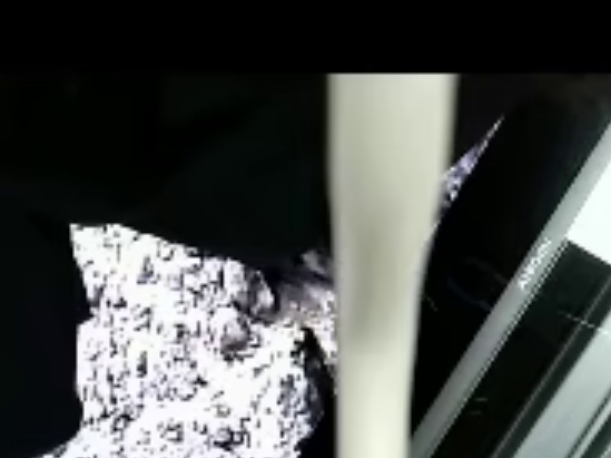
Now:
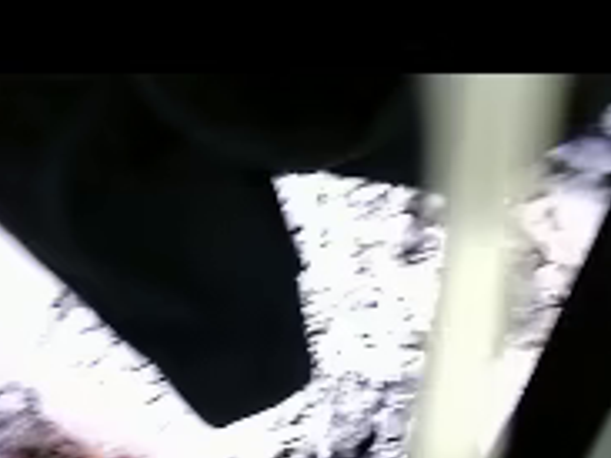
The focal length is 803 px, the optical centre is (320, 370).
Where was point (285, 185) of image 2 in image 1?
[75, 237]
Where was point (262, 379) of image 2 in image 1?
[33, 430]
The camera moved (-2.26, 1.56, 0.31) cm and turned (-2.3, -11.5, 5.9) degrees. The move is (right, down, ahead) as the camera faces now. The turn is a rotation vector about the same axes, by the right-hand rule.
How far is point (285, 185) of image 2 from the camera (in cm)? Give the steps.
Same point in image 1: (75, 237)
Lens distortion: small
Without the rotation = (75, 237) rotated by (2.3, 11.5, -5.9) degrees = (228, 227)
Parallax in x = 228 - 285 = -57 px
Pixels from centre = 228 - 320 = -92 px
Depth = (focal length × move right - pixels from centre × move ahead) / parallax = (803 × (-2.26) - (-92) × 0.31) / (-57) = (-1814.78 - (-28.52)) / (-57) = -1786.26 / (-57) = 31.3 cm
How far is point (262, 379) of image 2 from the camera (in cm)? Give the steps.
Same point in image 1: (33, 430)
Lens distortion: small
Without the rotation = (33, 430) rotated by (2.3, 11.5, -5.9) degrees = (211, 415)
Parallax in x = 211 - 262 = -51 px
Pixels from centre = 211 - 320 = -109 px
Depth = (focal length × move right - pixels from centre × move ahead) / parallax = (803 × (-2.26) - (-109) × 0.31) / (-51) = (-1814.78 - (-33.79)) / (-51) = -1780.99 / (-51) = 34.9 cm
